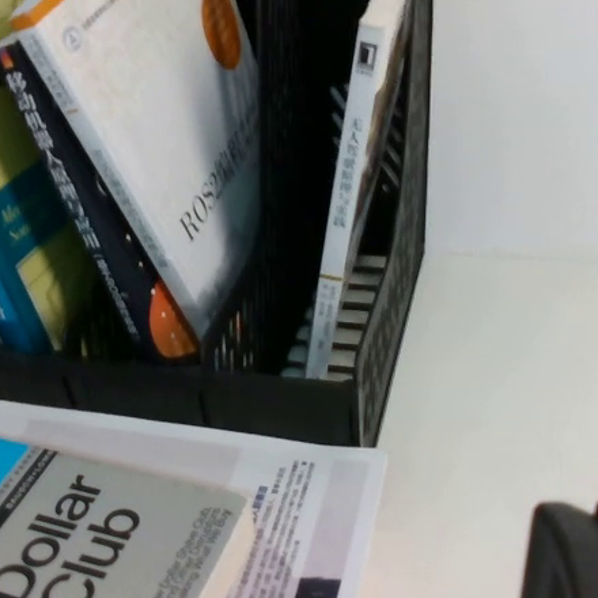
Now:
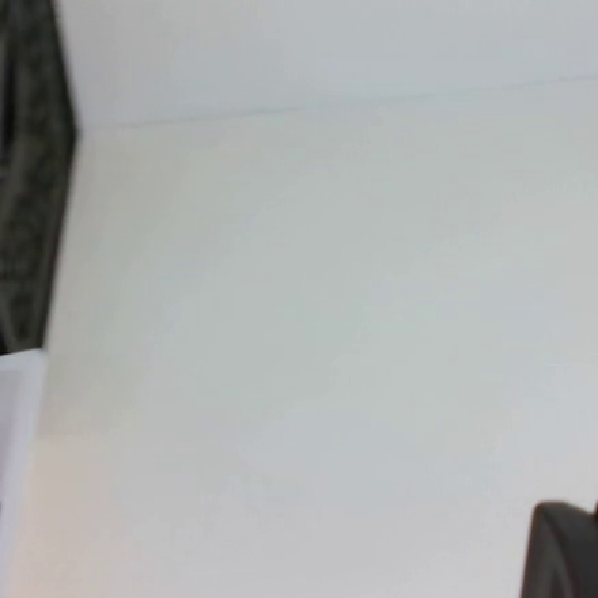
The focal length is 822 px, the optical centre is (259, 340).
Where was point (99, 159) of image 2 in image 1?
[440, 281]
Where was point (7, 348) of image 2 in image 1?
[359, 441]
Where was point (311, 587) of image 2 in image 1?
out of view
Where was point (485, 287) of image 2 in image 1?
out of view
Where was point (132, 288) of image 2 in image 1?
[460, 405]
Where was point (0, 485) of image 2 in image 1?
[344, 564]
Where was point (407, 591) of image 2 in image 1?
out of view
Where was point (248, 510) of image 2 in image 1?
out of view
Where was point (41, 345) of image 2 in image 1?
[372, 441]
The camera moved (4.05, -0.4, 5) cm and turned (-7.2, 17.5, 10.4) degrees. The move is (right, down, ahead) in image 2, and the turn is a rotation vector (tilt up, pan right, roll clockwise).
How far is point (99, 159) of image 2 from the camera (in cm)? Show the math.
In image 1: (440, 281)
Lens distortion: small
With the camera's turn undone = (440, 281) rotated by (7.2, -17.5, -10.4) degrees = (165, 168)
Shift in x = 165 - 99 = 66 px
Pixels from centre = 165 - 259 = -94 px
Depth = (focal length · move right - pixels from centre · move ahead) / shift = (822 · 4.05 - (-94) · 5) / 66 = (3329.1 - (-470)) / 66 = 3799.1 / 66 = 57.6 cm
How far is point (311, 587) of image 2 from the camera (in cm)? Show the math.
In image 1: out of view, so can't triangulate
Depth ≈ 36.9 cm
